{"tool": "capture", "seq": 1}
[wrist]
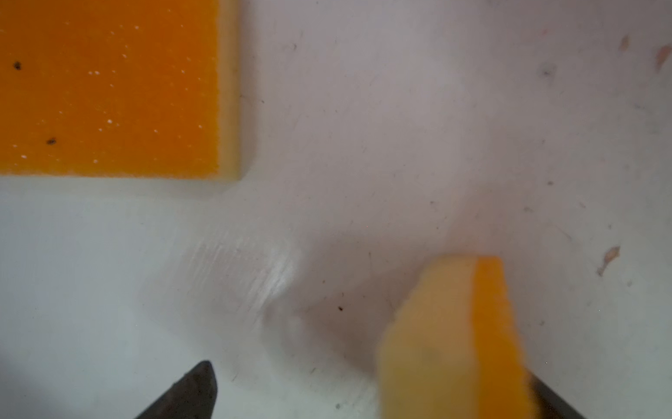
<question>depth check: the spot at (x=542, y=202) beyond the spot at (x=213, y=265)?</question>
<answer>No</answer>
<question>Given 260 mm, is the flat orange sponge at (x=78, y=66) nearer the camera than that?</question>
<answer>Yes</answer>
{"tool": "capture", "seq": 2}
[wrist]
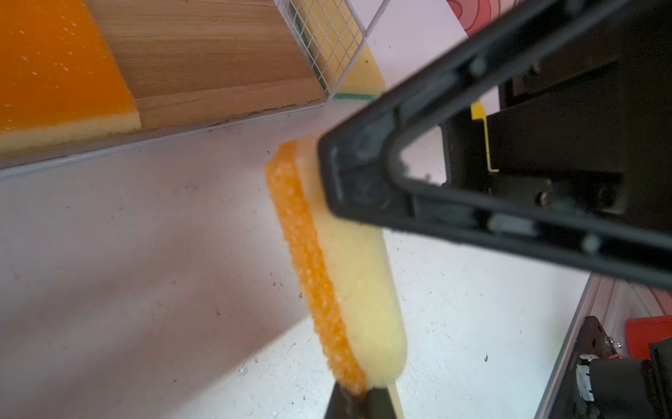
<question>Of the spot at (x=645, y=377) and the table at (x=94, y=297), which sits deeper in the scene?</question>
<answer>The spot at (x=645, y=377)</answer>
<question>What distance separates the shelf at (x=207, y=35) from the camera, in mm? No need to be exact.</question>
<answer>230 mm</answer>
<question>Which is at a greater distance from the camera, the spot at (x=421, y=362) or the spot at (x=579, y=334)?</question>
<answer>The spot at (x=579, y=334)</answer>
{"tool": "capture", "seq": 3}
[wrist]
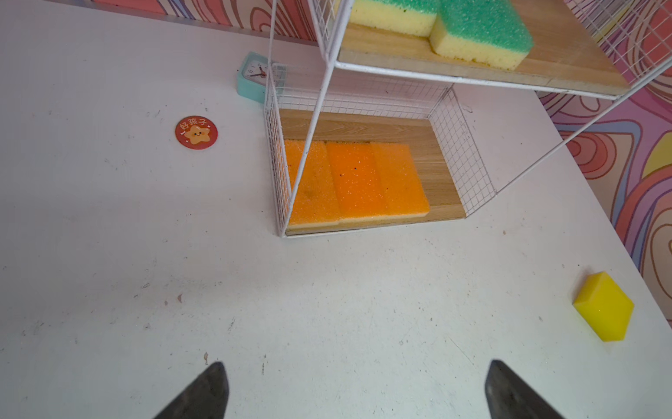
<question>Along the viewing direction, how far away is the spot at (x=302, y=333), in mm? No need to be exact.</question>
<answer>331 mm</answer>
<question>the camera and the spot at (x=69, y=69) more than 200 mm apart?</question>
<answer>Yes</answer>
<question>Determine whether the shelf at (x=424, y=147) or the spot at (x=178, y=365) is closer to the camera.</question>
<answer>The spot at (x=178, y=365)</answer>
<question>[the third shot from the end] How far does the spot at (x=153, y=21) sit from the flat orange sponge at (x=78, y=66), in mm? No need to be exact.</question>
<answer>31 mm</answer>
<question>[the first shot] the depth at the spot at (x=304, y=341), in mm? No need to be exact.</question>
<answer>115 mm</answer>
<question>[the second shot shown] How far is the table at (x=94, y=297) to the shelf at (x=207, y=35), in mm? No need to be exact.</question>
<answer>182 mm</answer>
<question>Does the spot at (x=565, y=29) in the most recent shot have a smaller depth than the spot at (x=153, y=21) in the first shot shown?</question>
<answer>No</answer>
